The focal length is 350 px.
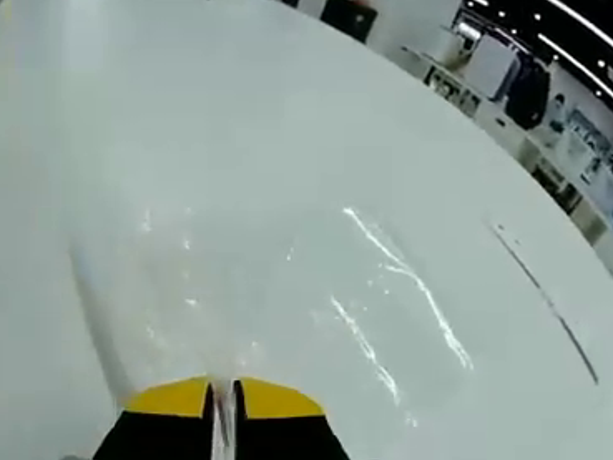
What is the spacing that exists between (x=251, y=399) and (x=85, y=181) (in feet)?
0.627

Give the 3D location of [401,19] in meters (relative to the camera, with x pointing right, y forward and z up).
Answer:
(0.762, 2.119, 1.454)

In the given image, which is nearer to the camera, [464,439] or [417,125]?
[464,439]

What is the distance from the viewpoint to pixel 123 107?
0.925ft

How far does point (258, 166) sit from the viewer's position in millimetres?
299

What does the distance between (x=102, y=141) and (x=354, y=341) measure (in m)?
0.238

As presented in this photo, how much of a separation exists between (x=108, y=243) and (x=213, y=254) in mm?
65

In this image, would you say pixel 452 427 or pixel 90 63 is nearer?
pixel 452 427

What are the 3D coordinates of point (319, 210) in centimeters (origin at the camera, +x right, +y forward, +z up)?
(1.1, 29.3, 1.6)

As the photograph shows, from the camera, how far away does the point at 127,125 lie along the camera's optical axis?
0.264 meters

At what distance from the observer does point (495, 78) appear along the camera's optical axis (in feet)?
5.868

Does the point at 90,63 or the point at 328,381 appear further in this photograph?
the point at 90,63

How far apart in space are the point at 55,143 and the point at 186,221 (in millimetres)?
127

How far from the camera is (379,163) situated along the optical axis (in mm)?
417

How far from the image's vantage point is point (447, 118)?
0.835 meters

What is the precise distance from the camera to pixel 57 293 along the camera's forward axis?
0.469 feet

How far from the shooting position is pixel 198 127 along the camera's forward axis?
30.8 centimetres

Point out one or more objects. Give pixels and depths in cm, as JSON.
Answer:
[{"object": "glossy white tabletop", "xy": [188, 115], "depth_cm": 31.5}]
